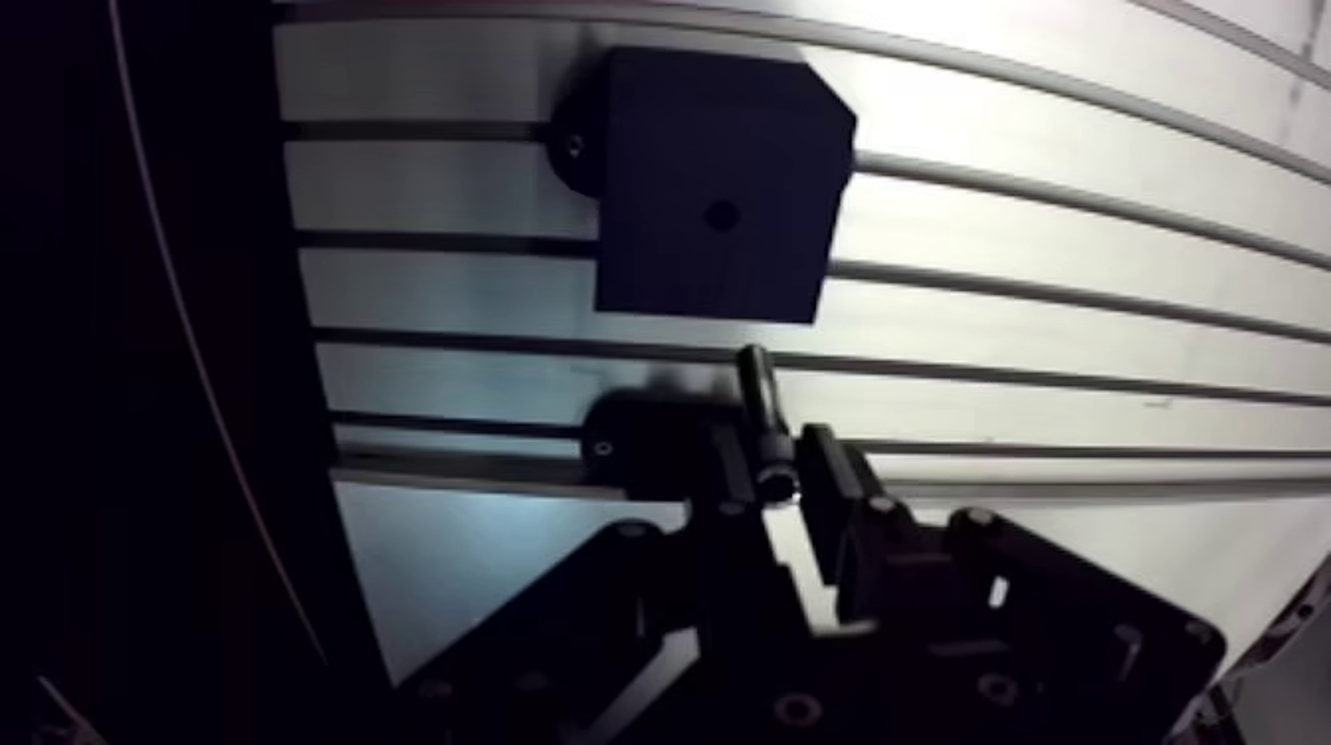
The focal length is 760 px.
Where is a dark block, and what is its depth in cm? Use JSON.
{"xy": [727, 125], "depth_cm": 21.1}
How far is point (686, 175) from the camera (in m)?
0.22
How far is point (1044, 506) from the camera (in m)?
0.40
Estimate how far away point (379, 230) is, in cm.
30.7
